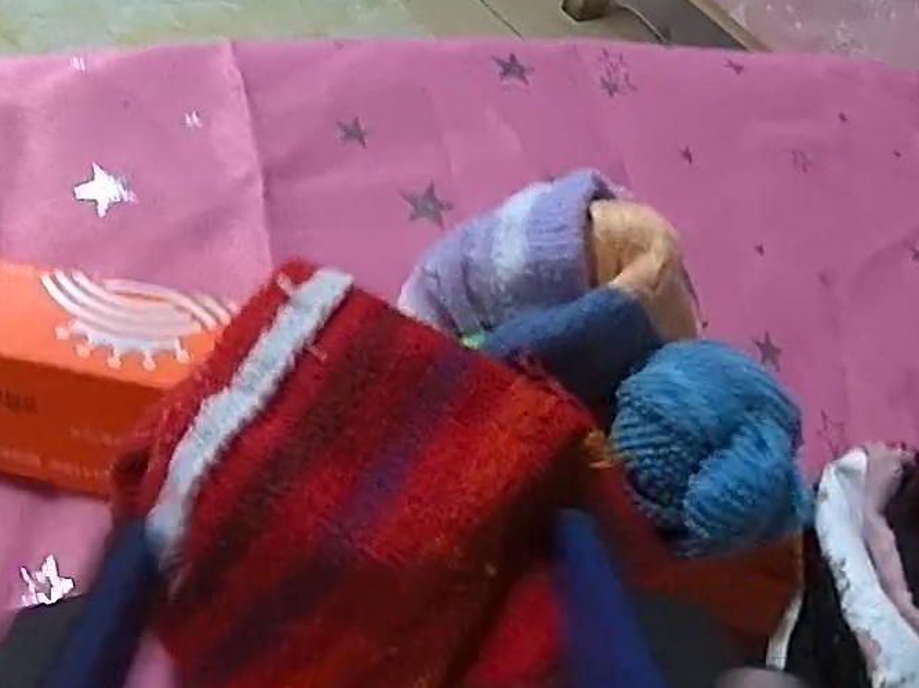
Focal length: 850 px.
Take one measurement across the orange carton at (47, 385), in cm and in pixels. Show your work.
True span ≈ 3.9 cm
Edge pixels: (30, 484), (67, 270)
Span in pixels = √((67 - 30)² + (484 - 270)²) = 217 px
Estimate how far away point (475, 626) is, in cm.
10.8
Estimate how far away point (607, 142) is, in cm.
22.9
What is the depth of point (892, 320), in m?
0.205
